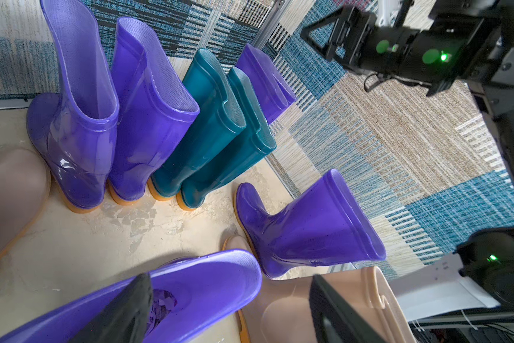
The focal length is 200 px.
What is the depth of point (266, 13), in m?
0.668
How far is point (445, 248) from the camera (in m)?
0.569
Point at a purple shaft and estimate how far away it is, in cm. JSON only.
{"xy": [159, 111], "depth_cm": 21.9}
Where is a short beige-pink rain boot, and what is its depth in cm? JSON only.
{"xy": [2, 197], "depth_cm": 27.1}
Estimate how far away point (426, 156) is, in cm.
53.9
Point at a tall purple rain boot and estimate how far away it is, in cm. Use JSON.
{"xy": [321, 232], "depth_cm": 36.5}
